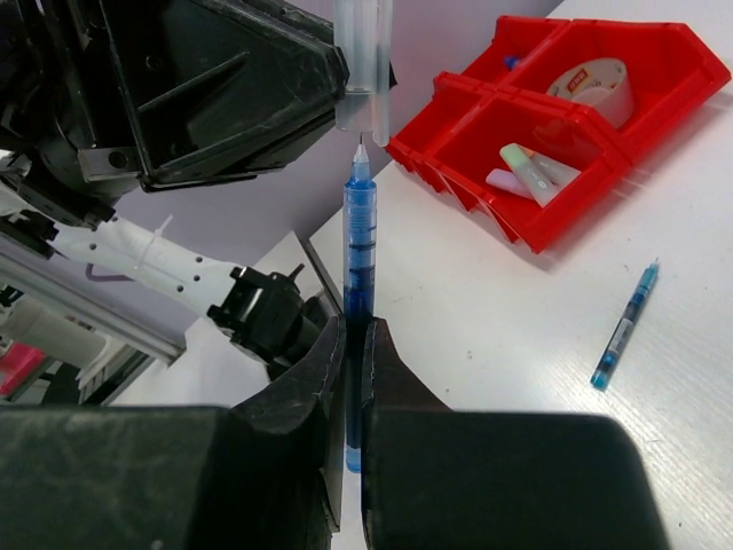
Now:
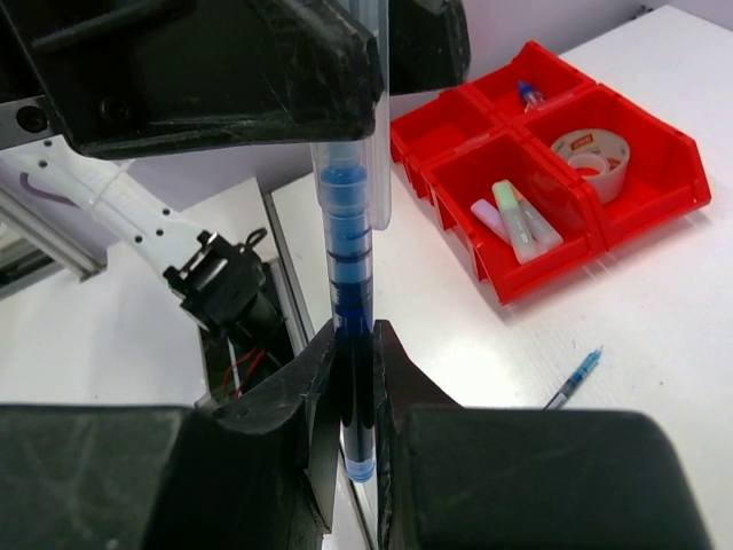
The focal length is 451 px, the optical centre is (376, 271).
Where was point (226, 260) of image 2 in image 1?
[261, 289]
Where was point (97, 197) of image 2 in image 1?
[140, 262]
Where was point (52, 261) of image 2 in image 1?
[145, 357]
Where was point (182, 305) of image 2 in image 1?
[233, 340]
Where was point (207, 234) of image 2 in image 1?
[239, 269]
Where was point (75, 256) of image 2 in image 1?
[159, 345]
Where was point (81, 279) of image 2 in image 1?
[168, 364]
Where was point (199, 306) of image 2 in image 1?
[247, 336]
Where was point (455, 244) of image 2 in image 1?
[481, 219]
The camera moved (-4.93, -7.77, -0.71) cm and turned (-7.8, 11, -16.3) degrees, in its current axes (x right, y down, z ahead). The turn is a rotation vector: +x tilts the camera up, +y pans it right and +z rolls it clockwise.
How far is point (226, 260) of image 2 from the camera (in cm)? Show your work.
Same point in image 1: (261, 289)
Lens distortion: small
Without the rotation = (261, 289) rotated by (7.8, -11, 16.3) degrees = (171, 178)
Parallax in y = 178 - 260 = -82 px
Pixels from centre = 178 - 271 = -93 px
Depth = (focal length × move down - pixels from centre × move ahead) / parallax = (451 × (-7.77) - (-93) × (-0.71)) / (-82) = (-3504.27 - 66.03) / (-82) = -3570.3 / (-82) = 43.5 cm
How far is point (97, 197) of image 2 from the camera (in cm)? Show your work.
Same point in image 1: (140, 262)
Lens distortion: small
Without the rotation = (140, 262) rotated by (7.8, -11, 16.3) degrees = (33, 105)
Parallax in y = 105 - 197 = -92 px
Pixels from centre = 105 - 271 = -166 px
Depth = (focal length × move down - pixels from centre × move ahead) / parallax = (451 × (-7.77) - (-166) × (-0.71)) / (-92) = (-3504.27 - 117.86) / (-92) = -3622.13 / (-92) = 39.4 cm
